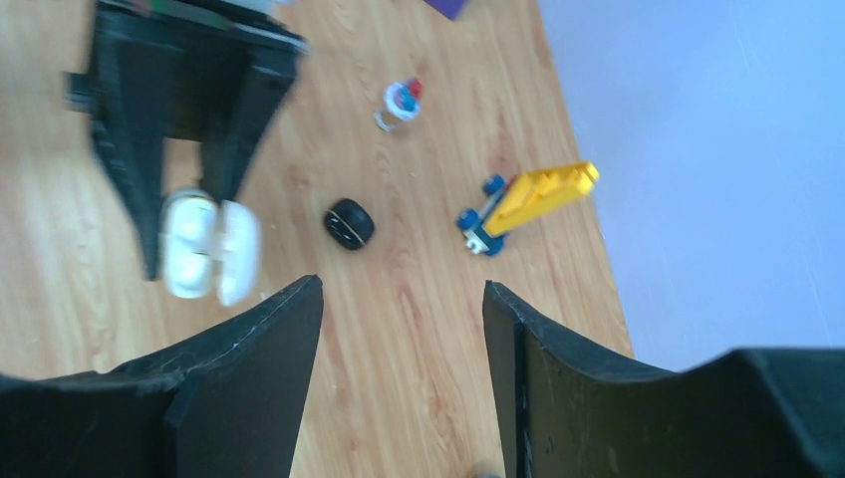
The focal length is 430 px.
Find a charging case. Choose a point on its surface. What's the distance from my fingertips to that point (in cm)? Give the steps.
Where the fingertips would meet: pixel (400, 288), depth: about 14.9 cm
Charging case: pixel (209, 243), depth: about 20.1 cm
Ahead = object depth - fingertip depth = 20.1 - 14.9 = 5.2 cm
Right of the fingertips: about -9.2 cm
Down from the fingertips: about -1.5 cm
Straight-line distance = sqrt(ahead^2 + right^2 + down^2) = sqrt(5.2^2 + (-9.2)^2 + (-1.5)^2) = 10.7 cm
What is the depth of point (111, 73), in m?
0.155
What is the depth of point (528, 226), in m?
0.583
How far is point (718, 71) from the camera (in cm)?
47.4
